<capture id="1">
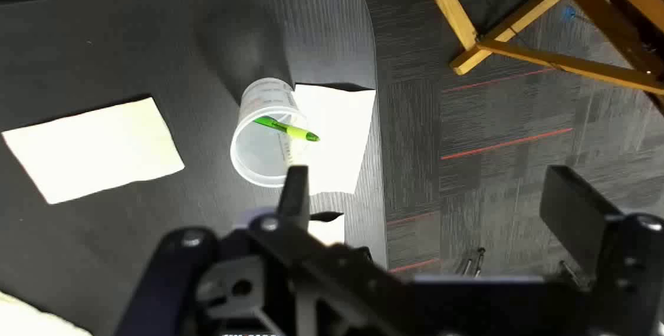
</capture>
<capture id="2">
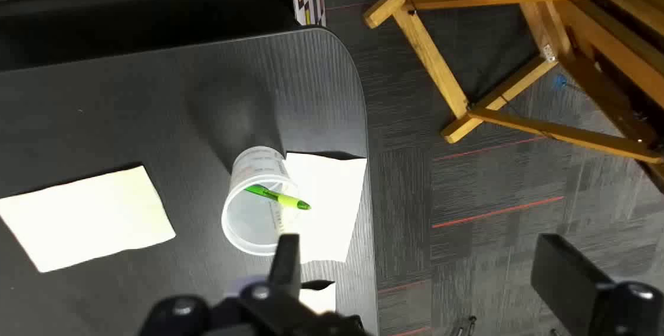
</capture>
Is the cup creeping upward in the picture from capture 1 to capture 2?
no
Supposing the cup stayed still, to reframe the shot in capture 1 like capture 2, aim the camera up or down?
up
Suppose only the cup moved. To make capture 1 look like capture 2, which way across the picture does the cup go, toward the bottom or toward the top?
toward the bottom
